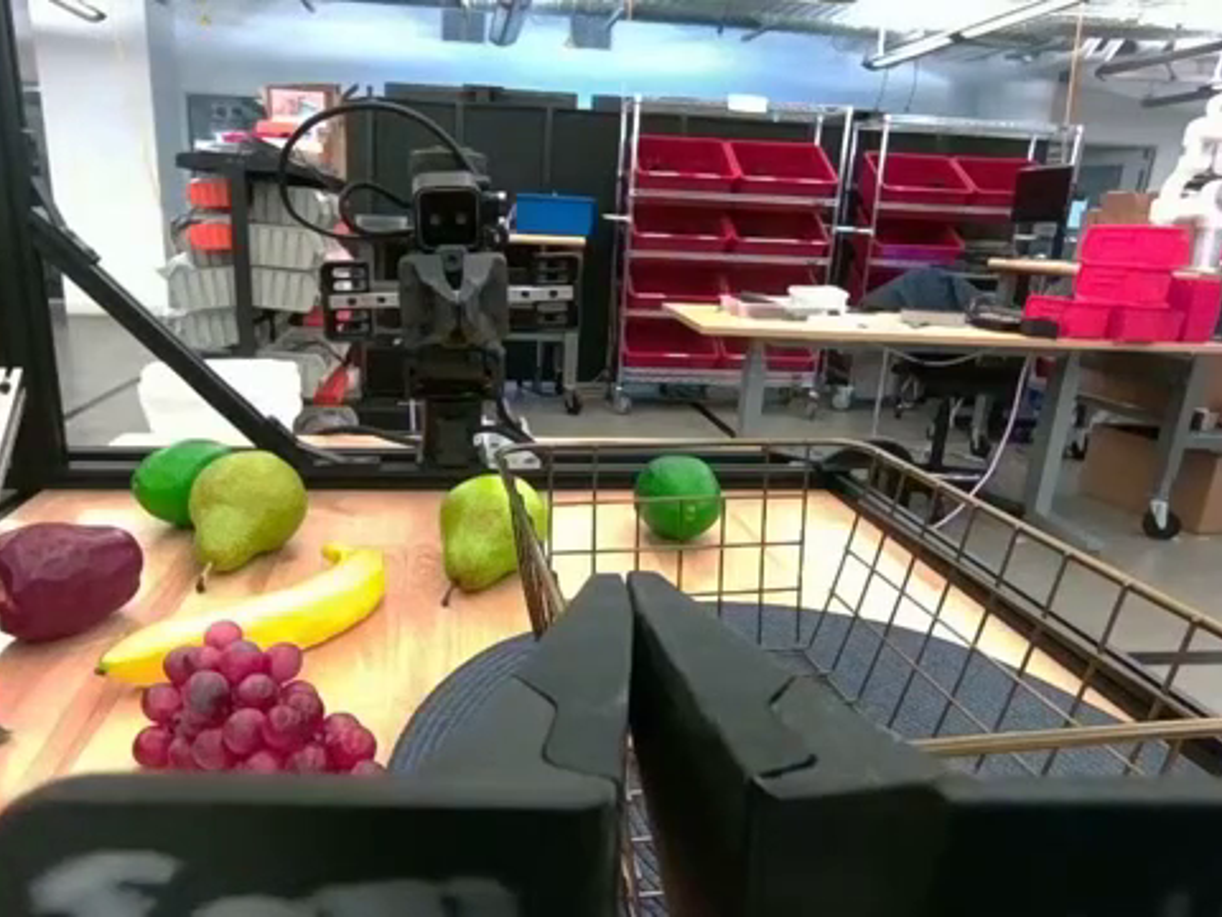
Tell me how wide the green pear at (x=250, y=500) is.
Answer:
0.077 meters
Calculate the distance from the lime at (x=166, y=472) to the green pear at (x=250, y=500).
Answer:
0.093 meters
